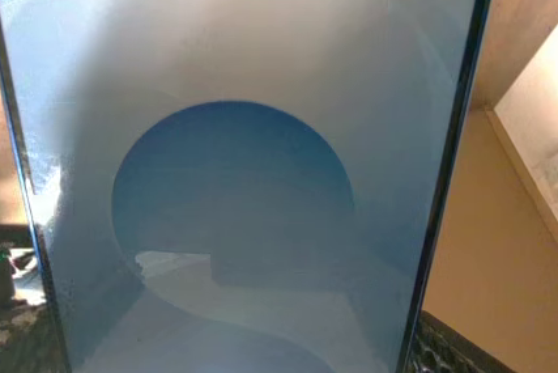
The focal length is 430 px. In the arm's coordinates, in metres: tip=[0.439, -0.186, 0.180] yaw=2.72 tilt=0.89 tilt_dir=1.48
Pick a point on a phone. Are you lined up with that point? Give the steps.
Phone: pixel (235, 166)
Going straight down, the gripper lands at: (238, 330)
Gap right in the picture ≈ 0.011 m
Gap up in the picture ≈ 0.030 m
Picture right, in the arm's axes = (cos(yaw), sin(yaw)) = (cos(2.72), sin(2.72)) = (-0.912, 0.409)
Picture up, in the arm's axes = (-sin(yaw), cos(yaw)) = (-0.409, -0.912)
Move = gap right · picture right + gap up · picture up = 0.011 · (-0.912, 0.409) + 0.030 · (-0.409, -0.912) = (-0.022, -0.023) m
New position = tip + move = (0.439, -0.186) + (-0.022, -0.023) = (0.417, -0.209) m
Distance to move = √((-0.022)² + (-0.023)²) = 0.032 m
Lined up (within 0.02 m)? 0.032 ≥ 0.02, so no
